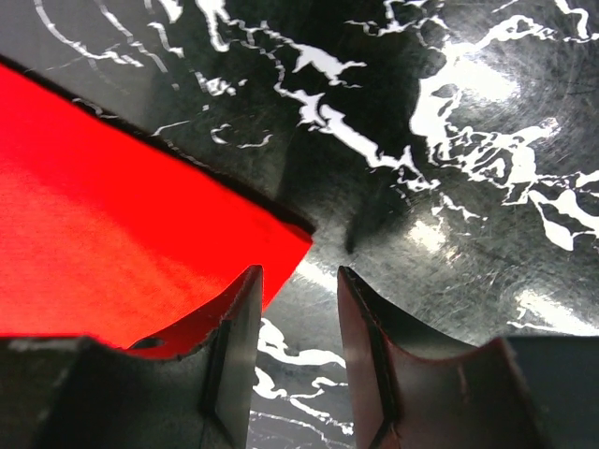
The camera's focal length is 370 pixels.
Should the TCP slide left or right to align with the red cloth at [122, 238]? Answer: Left.
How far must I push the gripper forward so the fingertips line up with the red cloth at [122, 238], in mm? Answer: 29 mm.
